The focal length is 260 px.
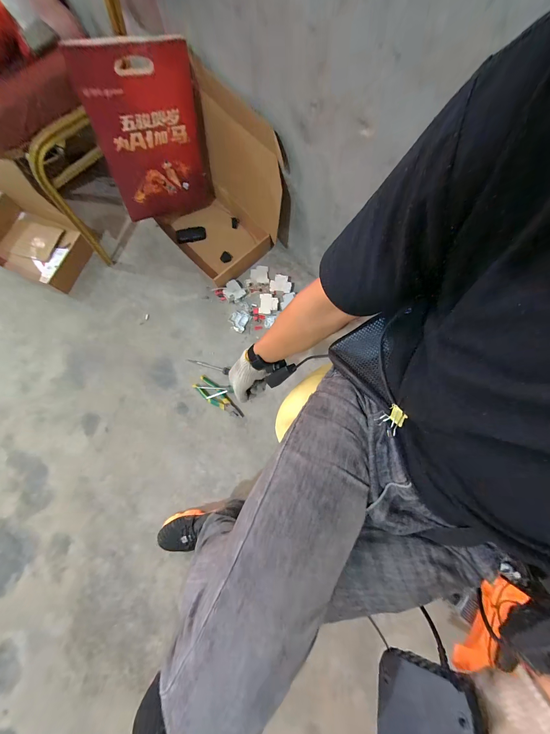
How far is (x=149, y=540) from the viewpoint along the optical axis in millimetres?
787

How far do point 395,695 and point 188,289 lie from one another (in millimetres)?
1062

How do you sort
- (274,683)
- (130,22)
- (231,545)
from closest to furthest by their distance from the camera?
1. (274,683)
2. (231,545)
3. (130,22)

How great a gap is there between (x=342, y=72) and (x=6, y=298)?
3.835 ft

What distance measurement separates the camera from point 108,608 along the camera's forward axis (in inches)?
28.55

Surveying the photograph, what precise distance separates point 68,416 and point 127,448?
243mm

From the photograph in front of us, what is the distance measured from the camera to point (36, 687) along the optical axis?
2.269ft

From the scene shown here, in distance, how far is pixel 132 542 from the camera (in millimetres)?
776

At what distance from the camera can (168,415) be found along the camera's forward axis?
2.827ft

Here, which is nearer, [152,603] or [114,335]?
[152,603]

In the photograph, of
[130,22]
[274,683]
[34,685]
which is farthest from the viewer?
[130,22]

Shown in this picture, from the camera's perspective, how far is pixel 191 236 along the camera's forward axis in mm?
1038

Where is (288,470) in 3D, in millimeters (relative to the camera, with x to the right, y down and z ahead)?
(15, 117, 292)

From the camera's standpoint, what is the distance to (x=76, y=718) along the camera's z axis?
0.690 m

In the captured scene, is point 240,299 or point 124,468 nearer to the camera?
point 124,468

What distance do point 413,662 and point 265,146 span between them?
97.1cm

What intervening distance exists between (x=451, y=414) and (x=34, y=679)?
1.229 meters

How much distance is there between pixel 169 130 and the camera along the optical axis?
77.1 centimetres

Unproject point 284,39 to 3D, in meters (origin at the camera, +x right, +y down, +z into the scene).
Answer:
(0.016, -0.570, 0.448)

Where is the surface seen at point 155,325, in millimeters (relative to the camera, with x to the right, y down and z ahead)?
(-436, -151, 942)

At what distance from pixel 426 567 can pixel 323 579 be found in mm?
133

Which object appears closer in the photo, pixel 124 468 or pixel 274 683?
pixel 274 683

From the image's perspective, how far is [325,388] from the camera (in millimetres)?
379
